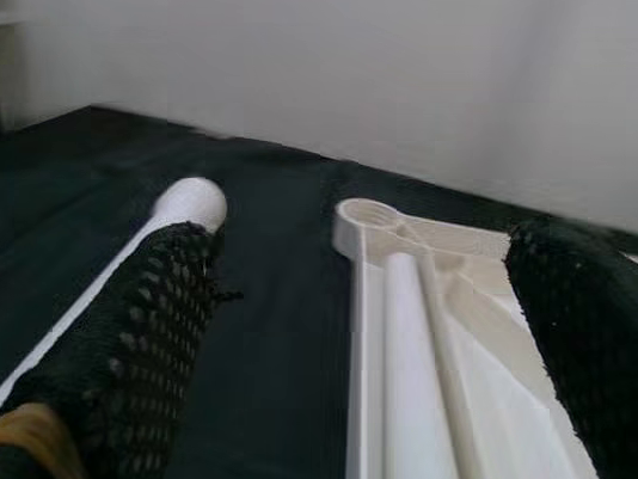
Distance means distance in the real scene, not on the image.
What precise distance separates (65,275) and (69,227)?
64mm

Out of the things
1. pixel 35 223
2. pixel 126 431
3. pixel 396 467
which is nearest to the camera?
pixel 126 431

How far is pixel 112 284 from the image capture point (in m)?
0.074

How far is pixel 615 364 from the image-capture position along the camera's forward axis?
0.216 ft

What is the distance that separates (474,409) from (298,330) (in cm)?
11.0

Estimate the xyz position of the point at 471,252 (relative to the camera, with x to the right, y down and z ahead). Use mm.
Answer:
(113, 10, 359)

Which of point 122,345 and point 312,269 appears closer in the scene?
point 122,345

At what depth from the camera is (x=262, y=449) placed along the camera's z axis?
0.222 meters

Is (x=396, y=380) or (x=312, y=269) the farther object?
(x=312, y=269)

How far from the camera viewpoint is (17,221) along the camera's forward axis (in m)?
0.354

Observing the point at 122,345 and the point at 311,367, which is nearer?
the point at 122,345

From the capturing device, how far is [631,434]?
2.49 inches

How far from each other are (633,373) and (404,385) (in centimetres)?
16.5

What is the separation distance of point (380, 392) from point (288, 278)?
0.460 feet

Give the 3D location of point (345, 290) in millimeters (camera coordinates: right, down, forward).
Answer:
(19, 36, 340)

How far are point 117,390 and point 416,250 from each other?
0.986 feet

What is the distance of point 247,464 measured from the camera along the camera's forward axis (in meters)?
0.215

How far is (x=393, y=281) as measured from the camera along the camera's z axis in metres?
0.301

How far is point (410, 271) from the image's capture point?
0.312 meters

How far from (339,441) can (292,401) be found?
3.2 centimetres

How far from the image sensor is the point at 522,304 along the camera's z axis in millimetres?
91

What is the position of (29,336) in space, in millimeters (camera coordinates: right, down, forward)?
(-154, 51, 257)

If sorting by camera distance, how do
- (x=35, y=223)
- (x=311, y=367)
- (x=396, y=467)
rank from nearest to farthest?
(x=396, y=467)
(x=311, y=367)
(x=35, y=223)
